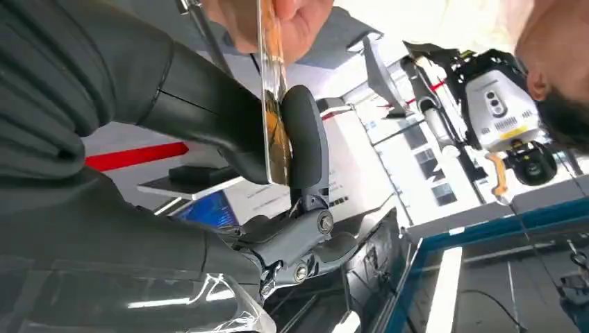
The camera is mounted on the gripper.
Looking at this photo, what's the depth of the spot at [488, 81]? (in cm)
143 cm.
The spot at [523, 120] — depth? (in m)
Depth: 1.37 m.
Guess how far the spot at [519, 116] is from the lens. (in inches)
Its depth is about 54 in.
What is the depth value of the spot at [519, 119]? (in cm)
Somewhere near 138 cm.
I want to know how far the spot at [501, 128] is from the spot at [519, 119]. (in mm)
Approximately 79 mm.
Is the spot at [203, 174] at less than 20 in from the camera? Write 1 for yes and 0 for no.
0
